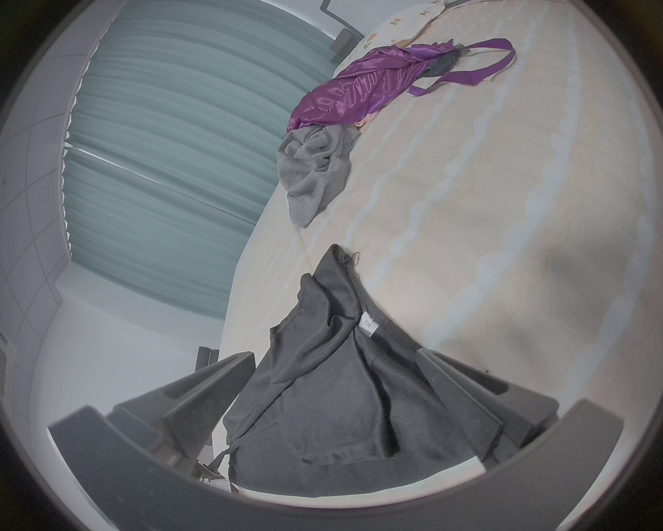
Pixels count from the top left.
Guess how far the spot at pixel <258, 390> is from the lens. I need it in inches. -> Approx. 10.8 in
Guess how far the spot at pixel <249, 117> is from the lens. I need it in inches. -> Approx. 40.3 in
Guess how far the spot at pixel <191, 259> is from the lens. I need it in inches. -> Approx. 63.3 in
